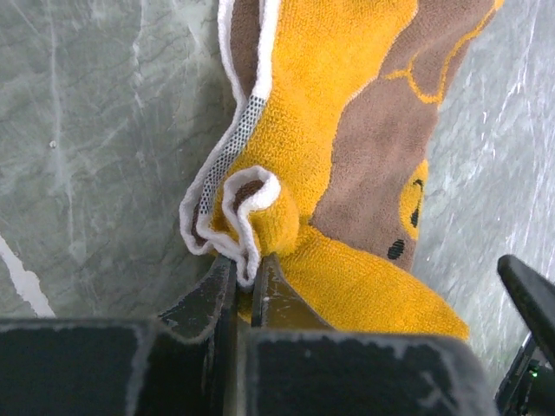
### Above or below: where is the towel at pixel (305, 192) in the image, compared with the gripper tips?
above

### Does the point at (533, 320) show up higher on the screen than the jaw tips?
no

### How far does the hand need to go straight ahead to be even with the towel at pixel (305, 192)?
about 1.8 cm

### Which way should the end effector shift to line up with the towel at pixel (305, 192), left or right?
right

